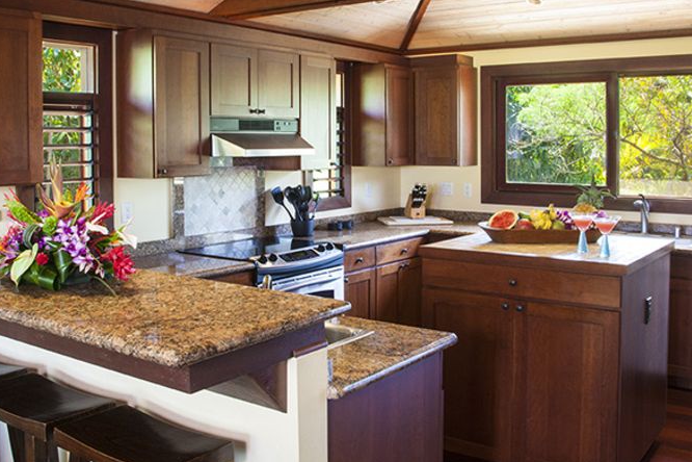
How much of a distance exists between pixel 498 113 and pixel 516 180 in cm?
54

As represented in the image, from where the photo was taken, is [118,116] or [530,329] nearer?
[530,329]

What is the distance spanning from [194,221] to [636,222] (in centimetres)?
306

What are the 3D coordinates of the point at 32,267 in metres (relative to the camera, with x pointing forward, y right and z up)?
(2.30, -0.90, -0.11)

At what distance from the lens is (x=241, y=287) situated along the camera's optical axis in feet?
7.79

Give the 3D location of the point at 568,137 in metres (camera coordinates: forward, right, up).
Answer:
(5.97, 1.67, 0.70)

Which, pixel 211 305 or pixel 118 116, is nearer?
pixel 211 305

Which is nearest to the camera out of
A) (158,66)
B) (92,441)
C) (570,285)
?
(92,441)

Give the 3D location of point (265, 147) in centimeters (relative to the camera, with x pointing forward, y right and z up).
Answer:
(464, -47, 49)

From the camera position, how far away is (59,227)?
229cm

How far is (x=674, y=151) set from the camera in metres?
5.52

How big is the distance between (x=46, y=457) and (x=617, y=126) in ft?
15.2

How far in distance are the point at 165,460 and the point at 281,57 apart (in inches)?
135

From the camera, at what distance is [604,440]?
3461mm

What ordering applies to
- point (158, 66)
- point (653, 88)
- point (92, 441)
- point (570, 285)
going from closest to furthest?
point (92, 441) → point (570, 285) → point (158, 66) → point (653, 88)

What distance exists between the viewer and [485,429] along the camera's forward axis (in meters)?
3.76

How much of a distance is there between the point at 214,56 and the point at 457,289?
6.35ft

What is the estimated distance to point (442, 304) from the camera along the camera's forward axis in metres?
3.87

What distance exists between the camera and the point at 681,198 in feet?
18.0

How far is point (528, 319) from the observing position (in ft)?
11.9

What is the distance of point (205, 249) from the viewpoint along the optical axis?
15.6ft

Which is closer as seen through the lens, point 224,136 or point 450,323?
point 450,323

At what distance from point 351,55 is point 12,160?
2811 millimetres
